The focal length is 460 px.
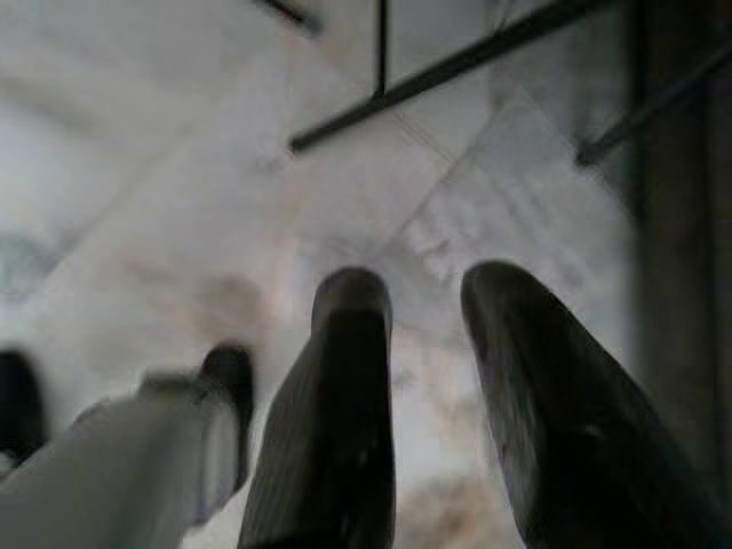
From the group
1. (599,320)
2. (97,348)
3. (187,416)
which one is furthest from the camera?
(599,320)

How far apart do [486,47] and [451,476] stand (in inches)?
22.34

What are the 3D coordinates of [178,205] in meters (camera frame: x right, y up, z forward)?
(-0.259, 0.092, 0.635)

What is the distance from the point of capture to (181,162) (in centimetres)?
63.6

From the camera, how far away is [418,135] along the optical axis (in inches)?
26.62

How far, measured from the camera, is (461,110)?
686mm

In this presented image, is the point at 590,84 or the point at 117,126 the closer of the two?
the point at 117,126

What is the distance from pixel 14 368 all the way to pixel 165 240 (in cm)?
25.4

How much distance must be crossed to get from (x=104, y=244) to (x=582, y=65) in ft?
2.487

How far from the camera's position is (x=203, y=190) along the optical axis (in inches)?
25.16

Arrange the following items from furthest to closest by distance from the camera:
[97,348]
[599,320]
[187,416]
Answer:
1. [599,320]
2. [97,348]
3. [187,416]

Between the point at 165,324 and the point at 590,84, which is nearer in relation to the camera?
the point at 165,324

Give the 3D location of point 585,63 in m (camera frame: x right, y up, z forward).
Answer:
(0.343, 0.328, 0.720)

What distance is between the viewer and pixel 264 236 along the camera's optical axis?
0.648 metres

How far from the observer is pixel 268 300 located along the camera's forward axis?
64.9 cm

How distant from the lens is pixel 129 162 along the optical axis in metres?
0.629

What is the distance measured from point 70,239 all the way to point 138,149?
0.501ft

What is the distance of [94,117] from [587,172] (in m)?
0.719

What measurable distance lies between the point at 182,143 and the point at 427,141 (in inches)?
13.66

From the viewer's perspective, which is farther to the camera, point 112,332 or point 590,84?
point 590,84

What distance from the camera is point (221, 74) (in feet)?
2.109

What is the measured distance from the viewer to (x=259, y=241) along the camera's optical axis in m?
0.647

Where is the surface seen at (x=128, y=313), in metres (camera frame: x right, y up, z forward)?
(-0.325, -0.057, 0.628)
